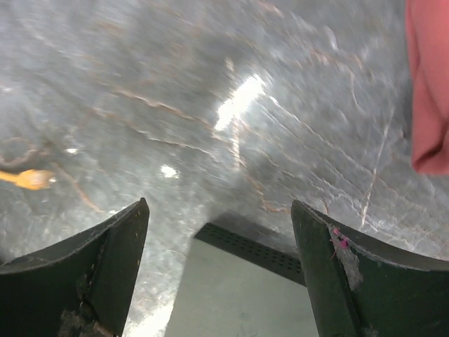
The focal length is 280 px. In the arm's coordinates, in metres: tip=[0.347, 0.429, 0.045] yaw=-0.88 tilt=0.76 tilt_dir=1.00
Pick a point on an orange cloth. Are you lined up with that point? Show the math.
Orange cloth: at (426, 15)
Going straight down, the gripper lands at: (232, 194)
Gap right in the picture ≈ 0.088 m
Gap up in the picture ≈ 0.086 m
Picture right, in the arm's axes = (cos(yaw), sin(yaw)) = (cos(-0.88), sin(-0.88)) = (0.637, -0.771)
Picture up, in the arm's axes = (-sin(yaw), cos(yaw)) = (0.771, 0.637)
Move = gap right * picture right + gap up * picture up = 0.088 * (0.637, -0.771) + 0.086 * (0.771, 0.637) = (0.122, -0.013) m
Goal = tip + move = (0.347, 0.429) + (0.122, -0.013) = (0.469, 0.416) m
Distance to move = sqrt(0.122^2 + (-0.013)^2) = 0.123 m
Lined up (within 0.02 m)? 0.123 >= 0.02, so no
